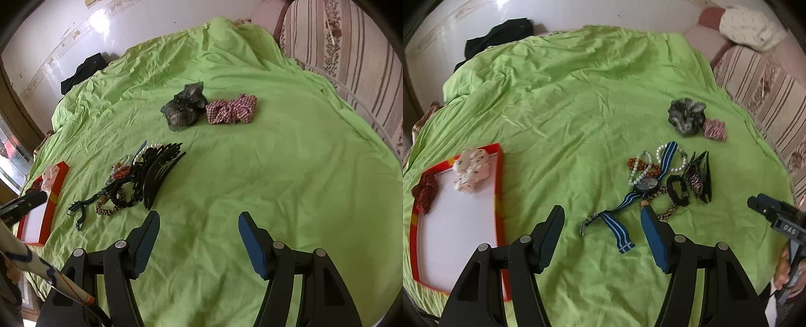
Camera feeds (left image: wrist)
The spot at pixel (129, 182) closer than 150 mm to the lens? no
am i right that the green bedspread at (290, 156) is further from camera than the grey scrunchie at (185, 108) no
Can you measure the grey scrunchie at (185, 108) to the spot at pixel (322, 232)? Reply in plain English. I'd say 281 mm.
In this picture, how far from the camera is the spot at pixel (322, 232)? Reply in plain English. I'd say 112 mm.
Quick check: how far is the green bedspread at (290, 156) from the spot at pixel (256, 175)? Reply in plain English. They're about 58 mm apart.
What distance is there between the pink checked scrunchie at (230, 109) and the spot at pixel (296, 186)? Reply in plain English. Close to 159 mm.
Say which is more distant from the camera: the pink checked scrunchie at (230, 109) or the spot at pixel (256, 175). Reply in plain English. The pink checked scrunchie at (230, 109) is deeper.
